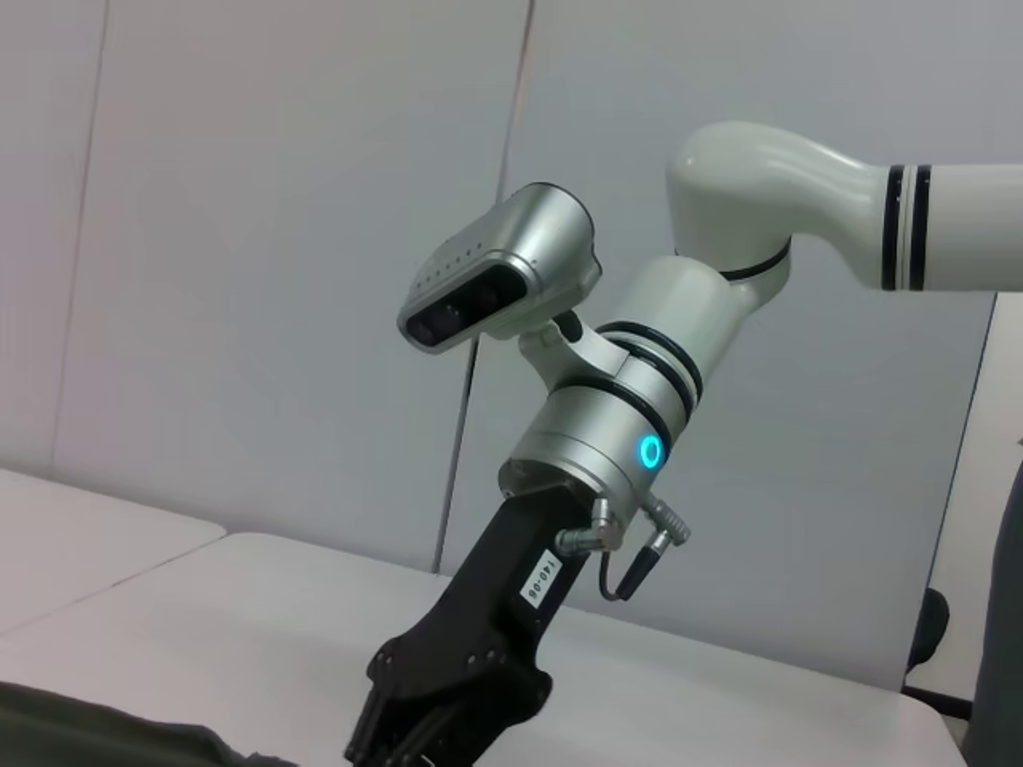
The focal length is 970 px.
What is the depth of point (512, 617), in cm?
40.7
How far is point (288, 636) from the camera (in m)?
0.662
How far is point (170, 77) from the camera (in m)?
0.871
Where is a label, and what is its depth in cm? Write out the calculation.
Position in the image: (537, 584)
Endpoints: (528, 601), (555, 556)
Size in pixels = sqrt((555 - 528)^2 + (601 - 556)^2) = 52 px
True size ≈ 2.4 cm
Distance = focal length * true size / size in pixels = 970 * 2.4 / 52 = 44.8 cm
